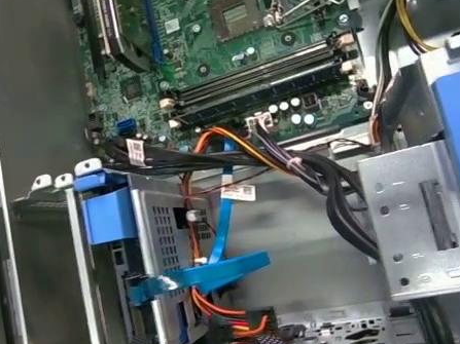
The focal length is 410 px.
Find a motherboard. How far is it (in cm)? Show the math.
Pixel: (203, 36)
Endpoints: (83, 52), (355, 30)
Span in the image = sqrt((355 - 83)**2 + (52 - 30)**2) = 273 px
Real span ~ 25.2 cm
Distance = focal length * real span / span in the image = 410 * 25.2 / 273 = 37.8 cm
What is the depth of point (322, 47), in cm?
31.6
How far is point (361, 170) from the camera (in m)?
0.174
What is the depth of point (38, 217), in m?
0.302
